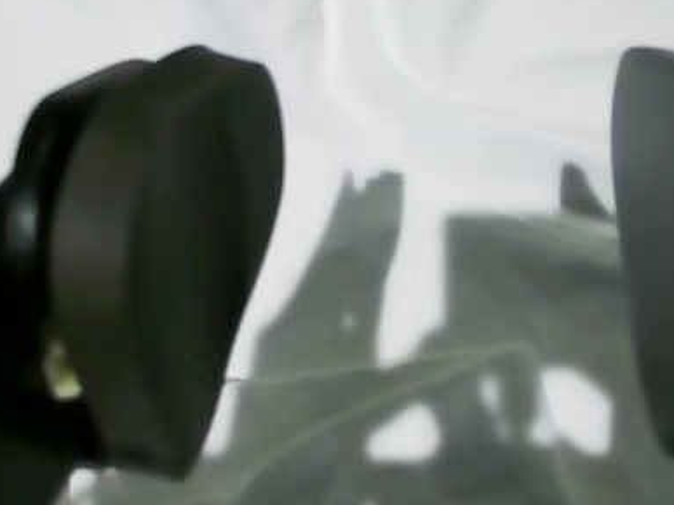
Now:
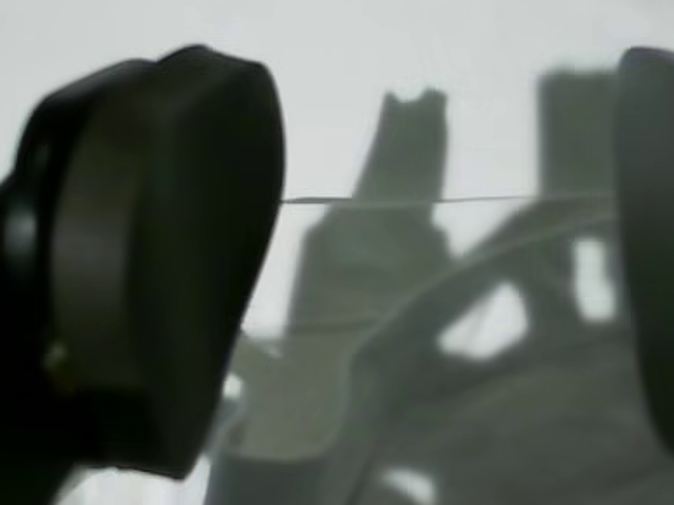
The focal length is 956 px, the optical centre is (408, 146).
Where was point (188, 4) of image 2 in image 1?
hidden
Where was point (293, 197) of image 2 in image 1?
hidden
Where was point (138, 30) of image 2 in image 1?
out of view
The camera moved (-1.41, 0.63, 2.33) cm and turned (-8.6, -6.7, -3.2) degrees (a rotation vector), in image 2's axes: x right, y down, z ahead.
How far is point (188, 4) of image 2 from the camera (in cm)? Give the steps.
Same point in image 1: hidden, so can't triangulate
Depth ≈ 25.8 cm
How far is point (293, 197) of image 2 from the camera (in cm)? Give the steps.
Same point in image 1: hidden, so can't triangulate
Depth ≈ 24.3 cm
